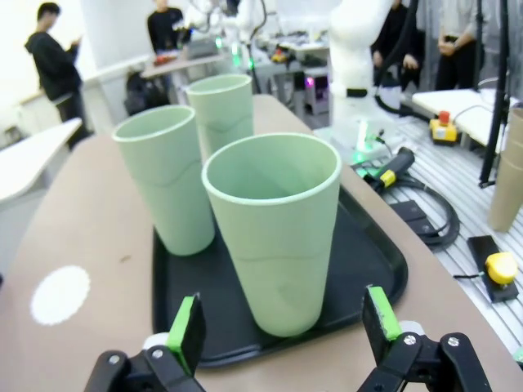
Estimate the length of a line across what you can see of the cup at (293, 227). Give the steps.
Physical size: about 7.1 cm
Edges: (229, 251), (335, 213)
Size in pixels = sqrt((335 - 229)^2 + (251 - 213)^2) = 113 px
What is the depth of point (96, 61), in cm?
298.2
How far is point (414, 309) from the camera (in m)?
0.250
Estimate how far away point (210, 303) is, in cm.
29.0
